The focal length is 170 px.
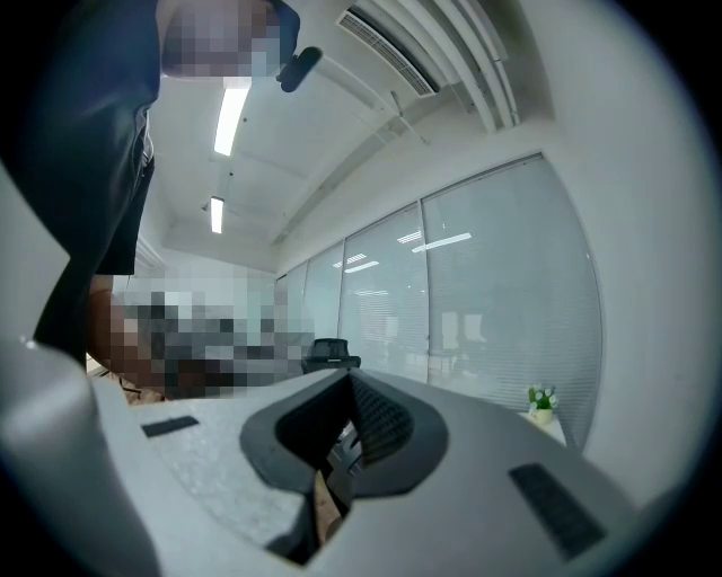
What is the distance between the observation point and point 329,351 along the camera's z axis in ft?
4.313

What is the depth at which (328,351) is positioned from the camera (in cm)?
130.9
